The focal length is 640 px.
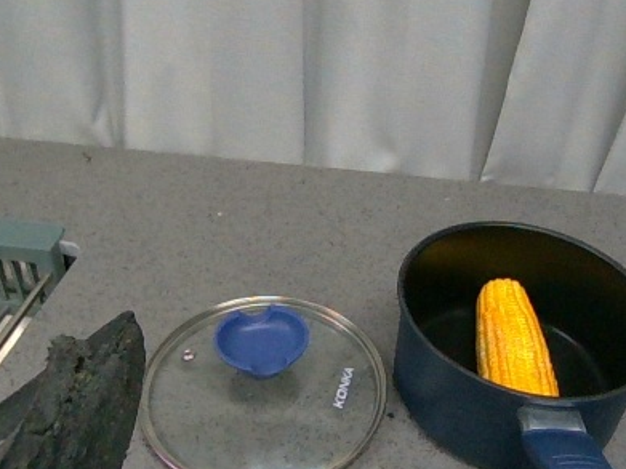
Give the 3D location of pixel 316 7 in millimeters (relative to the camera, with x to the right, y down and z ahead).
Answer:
(4, -228, 635)

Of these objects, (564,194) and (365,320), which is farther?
(564,194)

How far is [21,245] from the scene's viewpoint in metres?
0.59

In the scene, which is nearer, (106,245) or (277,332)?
(277,332)

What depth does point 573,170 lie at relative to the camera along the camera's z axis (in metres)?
0.70

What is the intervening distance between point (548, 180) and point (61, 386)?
695 millimetres

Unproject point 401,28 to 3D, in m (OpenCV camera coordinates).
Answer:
(0.088, -0.205, 0.626)

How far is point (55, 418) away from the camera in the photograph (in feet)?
0.25

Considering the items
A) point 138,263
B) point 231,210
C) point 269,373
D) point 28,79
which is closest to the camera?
point 269,373

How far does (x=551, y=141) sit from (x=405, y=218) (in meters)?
0.18

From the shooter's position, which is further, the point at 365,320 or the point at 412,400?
the point at 365,320

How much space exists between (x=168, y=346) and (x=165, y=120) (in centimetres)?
32.0

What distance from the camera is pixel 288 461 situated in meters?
0.41

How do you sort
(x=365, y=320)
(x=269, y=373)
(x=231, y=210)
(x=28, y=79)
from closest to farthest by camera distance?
(x=269, y=373) → (x=365, y=320) → (x=231, y=210) → (x=28, y=79)

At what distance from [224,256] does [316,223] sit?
0.330 ft

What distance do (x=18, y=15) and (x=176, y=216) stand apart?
26.8cm

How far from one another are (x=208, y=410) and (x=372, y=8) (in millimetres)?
408

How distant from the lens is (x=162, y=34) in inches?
26.02

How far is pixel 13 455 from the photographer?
0.07m

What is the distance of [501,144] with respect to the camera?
676mm

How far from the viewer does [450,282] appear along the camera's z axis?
1.633 feet

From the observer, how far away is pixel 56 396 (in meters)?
0.08

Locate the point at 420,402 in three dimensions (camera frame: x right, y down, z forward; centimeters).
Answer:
(7.1, 11.1, 42.0)
